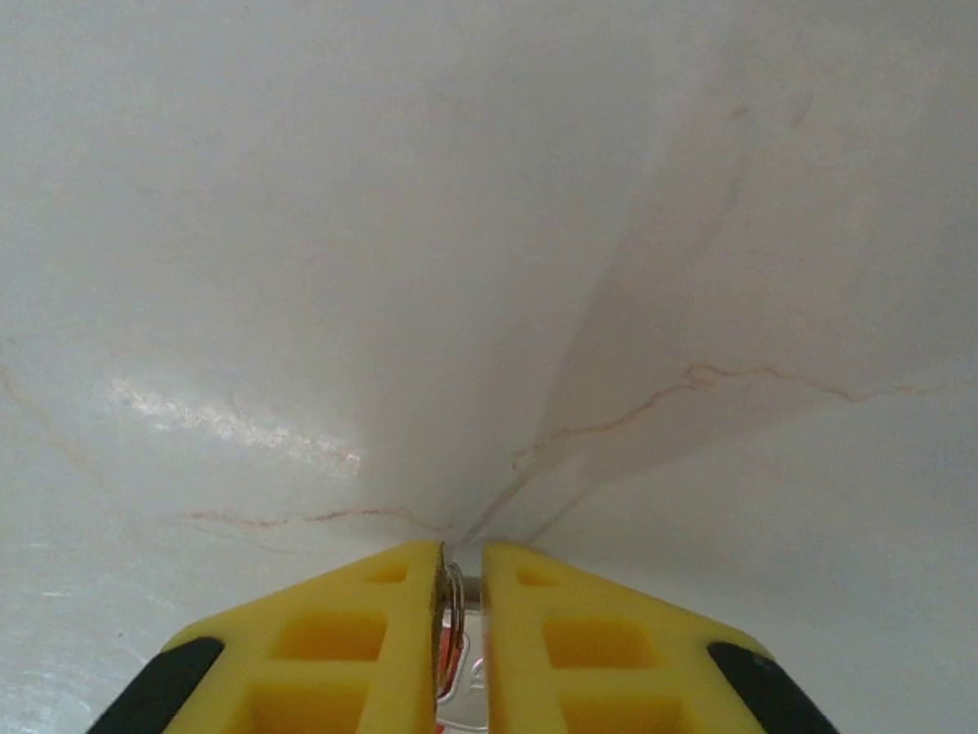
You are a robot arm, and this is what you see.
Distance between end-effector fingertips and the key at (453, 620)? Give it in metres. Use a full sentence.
The straight-line distance between the gripper tips and the key at (453, 620) is 0.018 metres.
